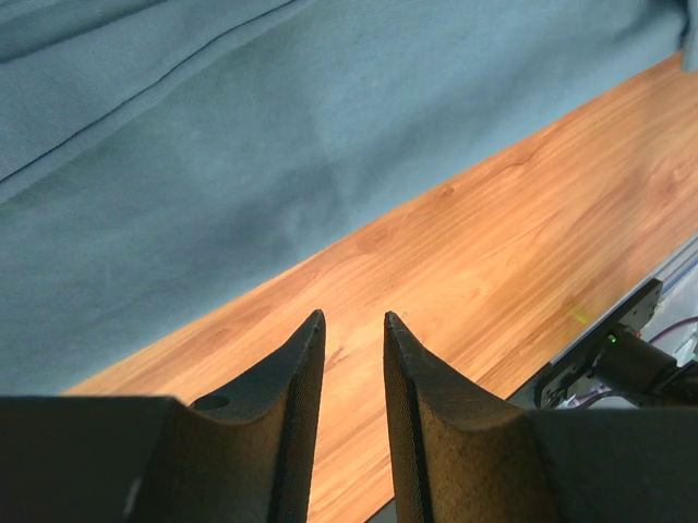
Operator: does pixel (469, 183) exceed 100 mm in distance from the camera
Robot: Yes.
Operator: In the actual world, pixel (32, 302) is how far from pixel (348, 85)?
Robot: ~133 mm
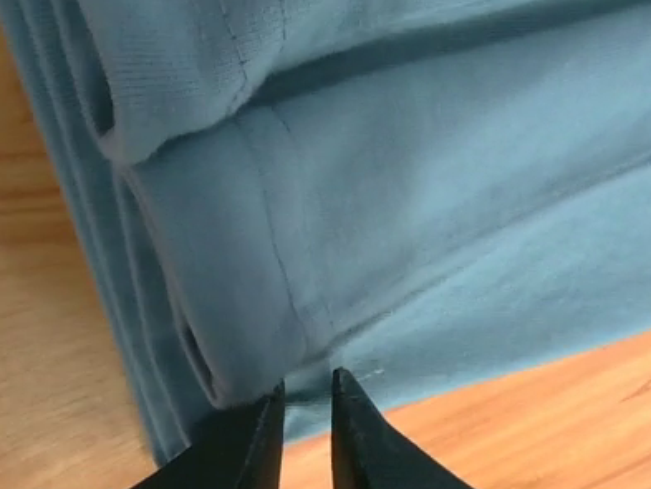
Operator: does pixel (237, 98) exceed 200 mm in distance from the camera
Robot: No.
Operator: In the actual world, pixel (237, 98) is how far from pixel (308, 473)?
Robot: ~122 mm
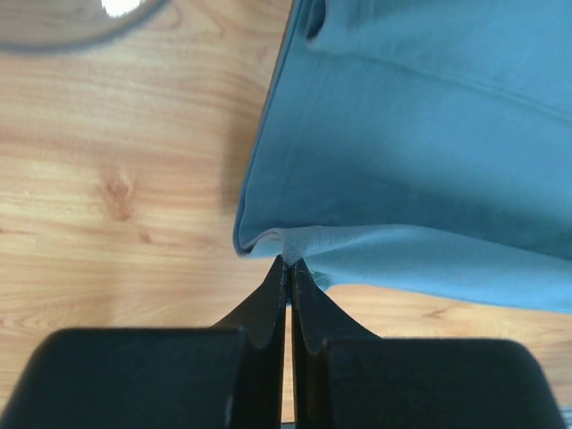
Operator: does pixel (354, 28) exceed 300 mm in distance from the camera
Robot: No.
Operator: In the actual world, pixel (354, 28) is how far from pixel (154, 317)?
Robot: ~232 mm
